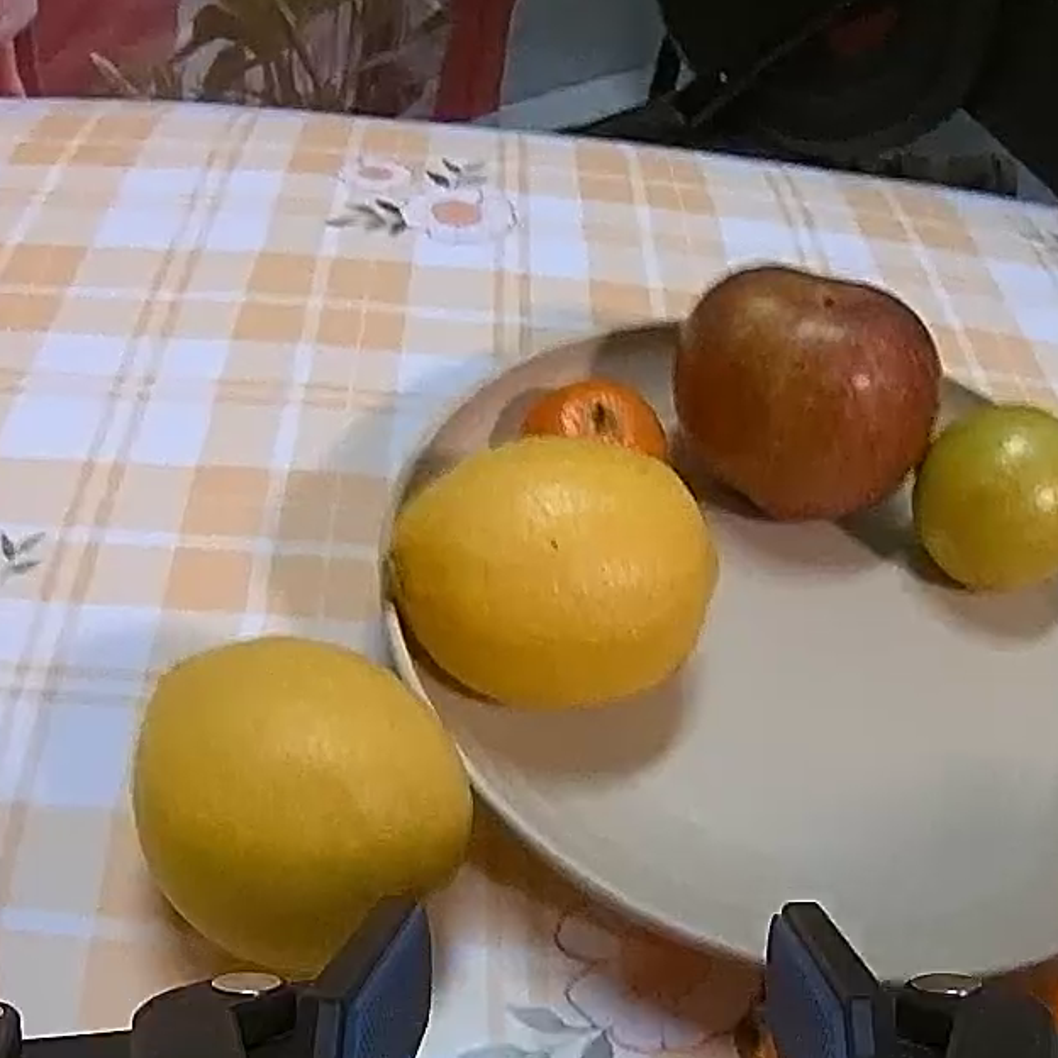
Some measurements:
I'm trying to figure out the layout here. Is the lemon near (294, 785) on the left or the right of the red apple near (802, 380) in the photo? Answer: Left.
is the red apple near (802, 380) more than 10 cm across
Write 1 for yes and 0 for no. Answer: 0
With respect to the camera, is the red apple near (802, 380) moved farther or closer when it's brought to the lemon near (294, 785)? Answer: Closer.
